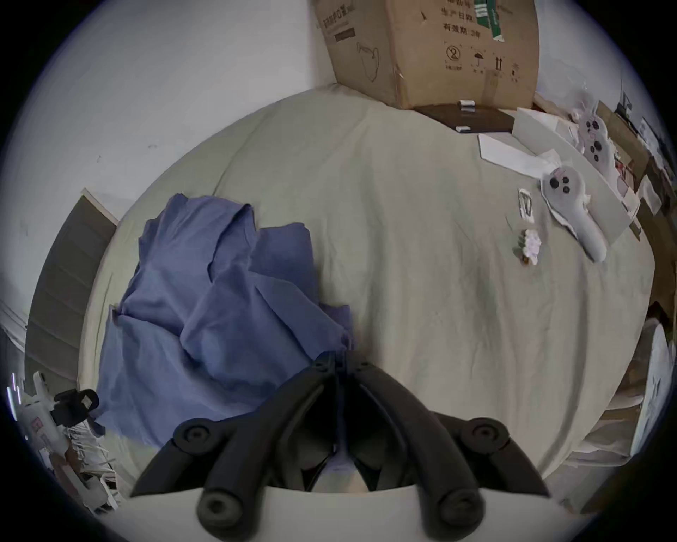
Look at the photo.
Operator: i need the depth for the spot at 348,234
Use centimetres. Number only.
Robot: 19
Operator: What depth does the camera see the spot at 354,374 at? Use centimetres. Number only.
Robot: 8
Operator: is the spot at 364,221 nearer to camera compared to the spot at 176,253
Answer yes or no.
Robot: yes
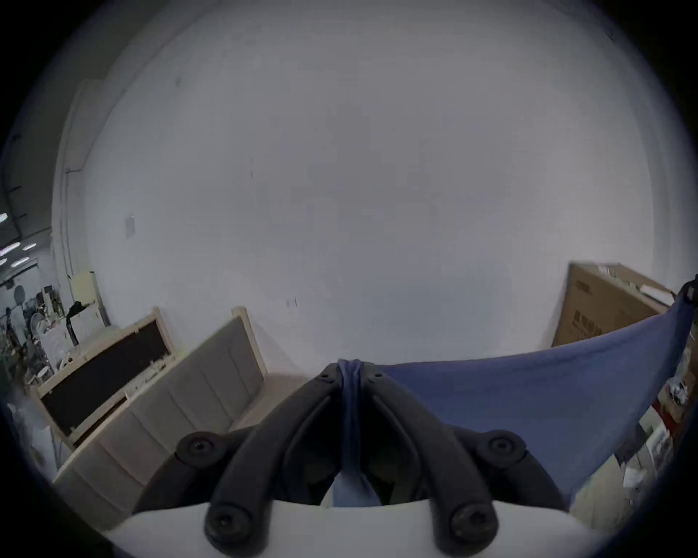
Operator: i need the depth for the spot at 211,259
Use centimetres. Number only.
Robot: 86
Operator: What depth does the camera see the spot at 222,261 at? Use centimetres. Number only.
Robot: 85
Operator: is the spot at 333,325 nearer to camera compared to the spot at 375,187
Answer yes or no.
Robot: no
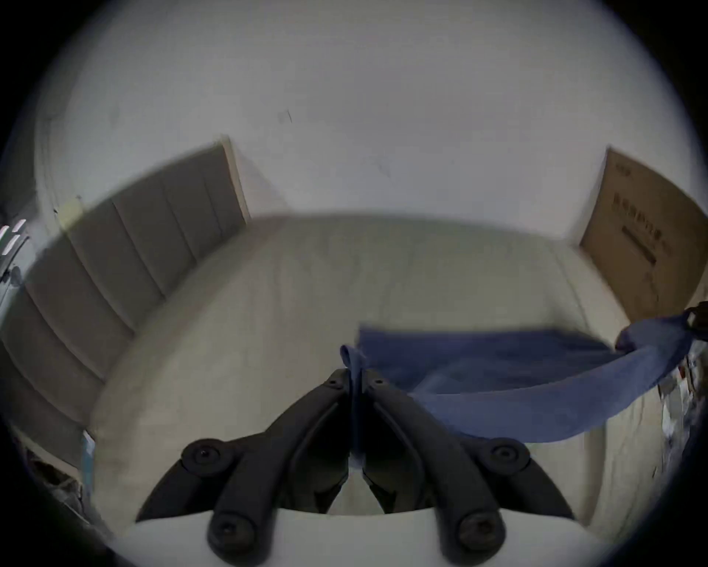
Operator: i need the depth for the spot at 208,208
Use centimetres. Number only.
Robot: 59
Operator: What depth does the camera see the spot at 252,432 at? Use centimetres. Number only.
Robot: 22
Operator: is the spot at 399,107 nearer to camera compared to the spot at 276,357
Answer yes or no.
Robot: no
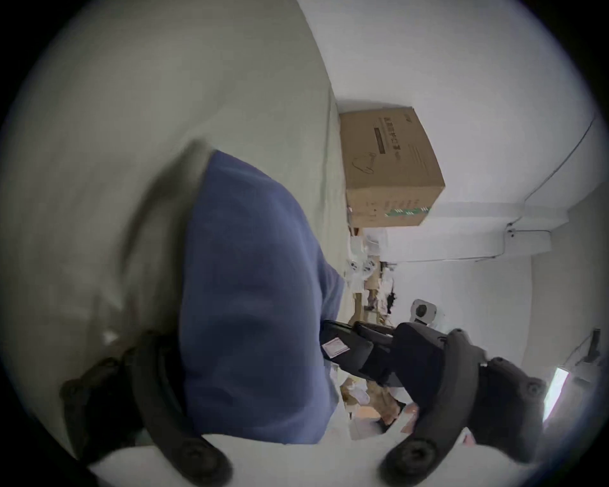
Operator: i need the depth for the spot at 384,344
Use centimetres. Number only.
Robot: 14
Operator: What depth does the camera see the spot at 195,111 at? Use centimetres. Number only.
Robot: 7
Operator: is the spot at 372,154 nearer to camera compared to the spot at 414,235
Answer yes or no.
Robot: yes
